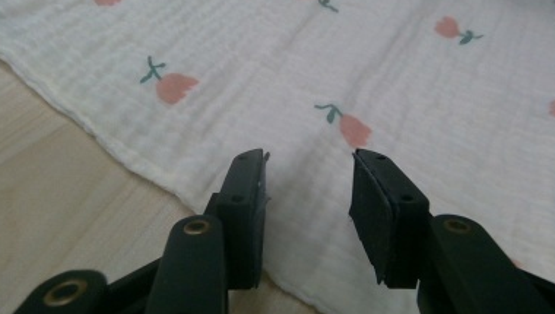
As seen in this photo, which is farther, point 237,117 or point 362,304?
point 237,117

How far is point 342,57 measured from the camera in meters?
0.17

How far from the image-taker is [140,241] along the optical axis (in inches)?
4.52

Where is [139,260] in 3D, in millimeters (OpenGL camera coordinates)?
(-49, -37, -112)

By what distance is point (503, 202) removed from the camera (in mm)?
138

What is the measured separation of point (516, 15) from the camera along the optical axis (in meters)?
0.20

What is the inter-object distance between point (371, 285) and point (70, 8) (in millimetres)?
195

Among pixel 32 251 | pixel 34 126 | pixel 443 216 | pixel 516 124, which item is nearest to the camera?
pixel 443 216

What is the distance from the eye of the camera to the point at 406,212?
2.80 inches

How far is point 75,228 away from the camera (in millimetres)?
115

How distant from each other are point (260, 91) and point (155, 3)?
8.1 cm

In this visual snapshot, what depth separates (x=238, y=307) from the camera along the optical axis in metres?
0.11

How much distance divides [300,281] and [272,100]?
8.0cm

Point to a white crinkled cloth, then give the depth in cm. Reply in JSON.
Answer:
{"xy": [377, 60], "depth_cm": 16.9}

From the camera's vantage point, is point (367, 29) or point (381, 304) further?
point (367, 29)

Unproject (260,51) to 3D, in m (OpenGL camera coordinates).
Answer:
(-0.009, 0.054, -0.163)

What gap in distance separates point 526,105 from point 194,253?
18.7 cm

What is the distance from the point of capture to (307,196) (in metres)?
0.13
